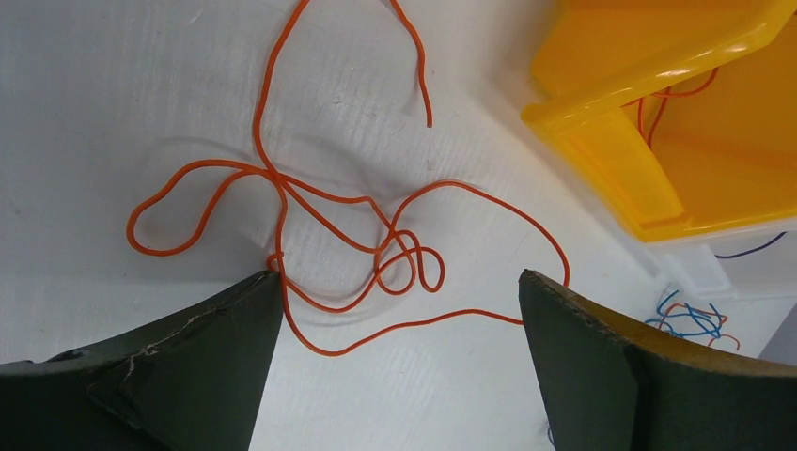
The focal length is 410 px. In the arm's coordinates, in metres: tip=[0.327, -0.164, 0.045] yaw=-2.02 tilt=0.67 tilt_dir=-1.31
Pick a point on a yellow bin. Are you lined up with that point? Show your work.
Yellow bin: pixel (704, 183)
Spot straight below the gripper: (370, 252)
Gap right in the image ≈ 0.153 m
Gap up in the image ≈ 0.017 m
Image right, in the arm's axes = (cos(yaw), sin(yaw)) = (cos(-2.02), sin(-2.02)) = (-0.434, -0.901)
Image up, in the arm's axes = (-sin(yaw), cos(yaw)) = (0.901, -0.434)
Move = gap right · image right + gap up · image up = 0.153 · (-0.434, -0.901) + 0.017 · (0.901, -0.434) = (-0.051, -0.145) m
Target = tip + move = (0.327, -0.164) + (-0.051, -0.145) = (0.276, -0.309) m
Length of the move = √((-0.051)² + (-0.145)²) = 0.154 m
Lined up (within 0.02 m)? 0.154 ≥ 0.02, so no
